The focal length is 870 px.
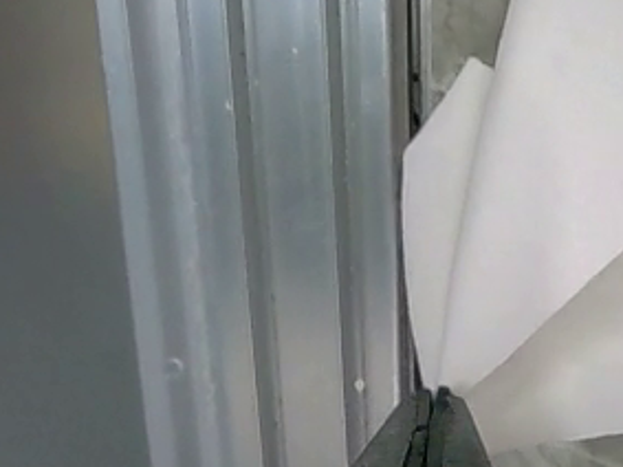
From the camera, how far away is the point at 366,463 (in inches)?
4.27

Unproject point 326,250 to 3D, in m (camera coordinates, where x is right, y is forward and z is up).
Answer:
(0.005, 0.268, -0.005)

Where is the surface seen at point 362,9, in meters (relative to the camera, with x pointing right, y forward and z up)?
(0.015, 0.249, 0.062)

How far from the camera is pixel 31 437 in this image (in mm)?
317

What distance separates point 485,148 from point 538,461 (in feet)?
0.46

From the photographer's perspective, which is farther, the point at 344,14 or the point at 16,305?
the point at 16,305

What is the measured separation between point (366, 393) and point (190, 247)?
0.07 meters

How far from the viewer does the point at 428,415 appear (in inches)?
5.12

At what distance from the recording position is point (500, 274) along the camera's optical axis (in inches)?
6.25

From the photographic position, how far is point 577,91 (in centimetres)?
16.4

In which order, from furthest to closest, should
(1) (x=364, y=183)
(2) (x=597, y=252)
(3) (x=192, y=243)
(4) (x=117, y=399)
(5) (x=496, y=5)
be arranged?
(4) (x=117, y=399)
(3) (x=192, y=243)
(1) (x=364, y=183)
(5) (x=496, y=5)
(2) (x=597, y=252)

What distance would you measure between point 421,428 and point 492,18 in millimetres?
148

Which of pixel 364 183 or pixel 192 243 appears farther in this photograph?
pixel 192 243

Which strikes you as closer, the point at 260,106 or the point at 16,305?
the point at 260,106

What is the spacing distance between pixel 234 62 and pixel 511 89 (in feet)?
0.39

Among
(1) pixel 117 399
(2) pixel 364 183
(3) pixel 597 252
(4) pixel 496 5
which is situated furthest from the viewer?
(1) pixel 117 399

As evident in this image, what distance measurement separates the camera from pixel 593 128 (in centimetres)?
16.2

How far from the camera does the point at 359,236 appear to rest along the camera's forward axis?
264mm

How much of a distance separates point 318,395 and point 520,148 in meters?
0.14

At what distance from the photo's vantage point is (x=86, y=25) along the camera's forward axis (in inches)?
10.76

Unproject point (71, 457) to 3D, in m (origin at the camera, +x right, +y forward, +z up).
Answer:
(-0.083, 0.314, -0.078)

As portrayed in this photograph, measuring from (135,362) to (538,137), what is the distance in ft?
0.59

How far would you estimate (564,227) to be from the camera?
15.9cm
